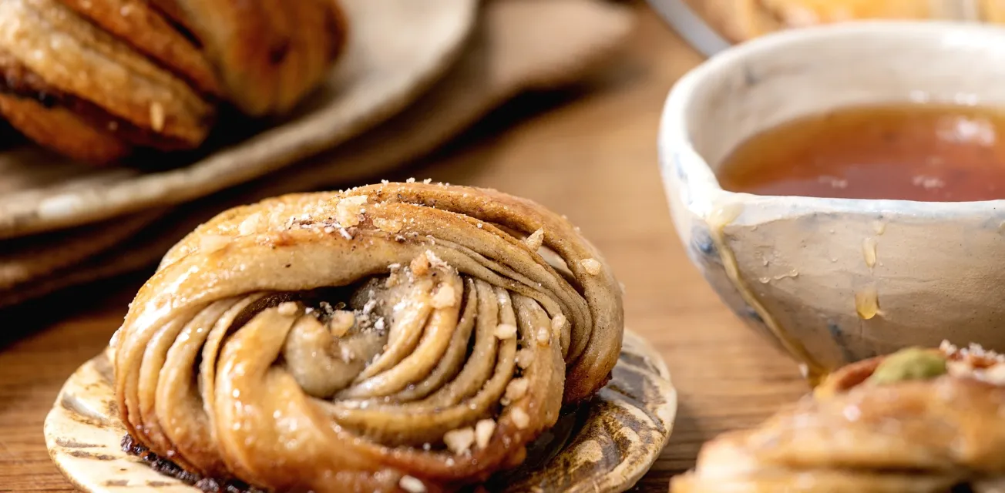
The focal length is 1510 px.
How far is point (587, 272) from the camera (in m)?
0.339
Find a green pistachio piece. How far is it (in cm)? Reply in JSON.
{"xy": [909, 367], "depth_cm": 27.4}
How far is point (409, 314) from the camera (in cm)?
30.8
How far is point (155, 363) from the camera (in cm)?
30.4
